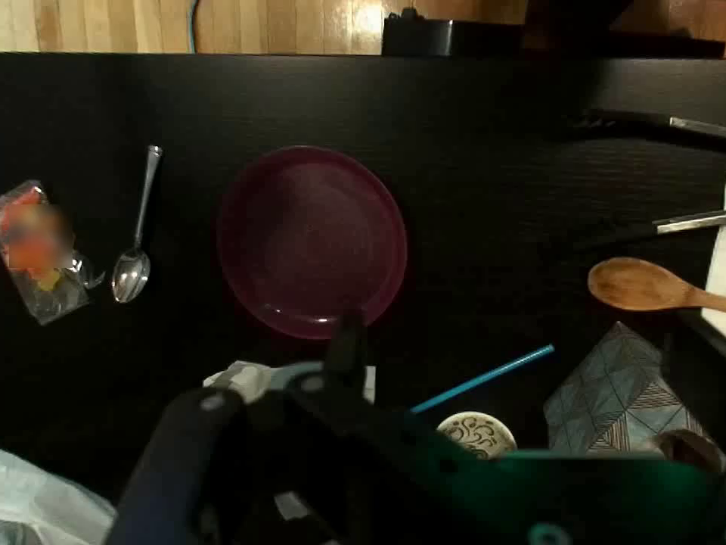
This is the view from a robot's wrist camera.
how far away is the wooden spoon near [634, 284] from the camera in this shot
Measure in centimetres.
about 47 cm
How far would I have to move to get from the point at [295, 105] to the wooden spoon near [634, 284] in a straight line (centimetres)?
about 35 cm
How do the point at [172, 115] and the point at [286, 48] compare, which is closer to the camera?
the point at [172, 115]
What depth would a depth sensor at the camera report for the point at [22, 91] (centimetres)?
about 59 cm
